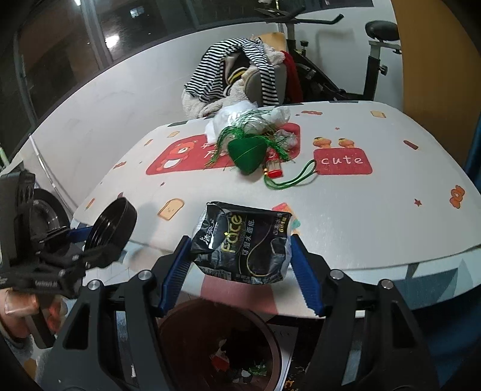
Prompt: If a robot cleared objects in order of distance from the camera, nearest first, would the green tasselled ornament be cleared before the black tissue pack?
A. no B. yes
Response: A. no

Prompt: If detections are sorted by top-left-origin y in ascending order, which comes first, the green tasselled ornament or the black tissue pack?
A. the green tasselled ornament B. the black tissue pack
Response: A. the green tasselled ornament

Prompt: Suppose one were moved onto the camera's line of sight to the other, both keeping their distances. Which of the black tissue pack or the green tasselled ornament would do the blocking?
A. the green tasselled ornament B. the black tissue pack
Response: B. the black tissue pack

